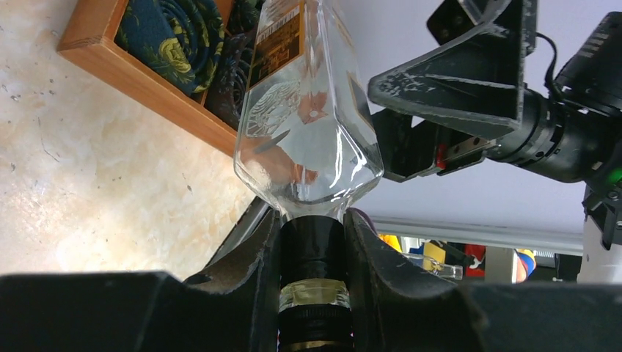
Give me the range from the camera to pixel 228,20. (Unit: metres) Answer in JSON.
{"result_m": 0.303}
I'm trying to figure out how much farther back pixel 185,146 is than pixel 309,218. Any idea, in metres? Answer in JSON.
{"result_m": 0.194}
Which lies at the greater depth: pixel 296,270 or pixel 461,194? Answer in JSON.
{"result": "pixel 461,194"}
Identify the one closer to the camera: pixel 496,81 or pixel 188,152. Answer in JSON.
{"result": "pixel 496,81"}
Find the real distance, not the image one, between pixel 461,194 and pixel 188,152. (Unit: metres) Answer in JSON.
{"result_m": 0.543}
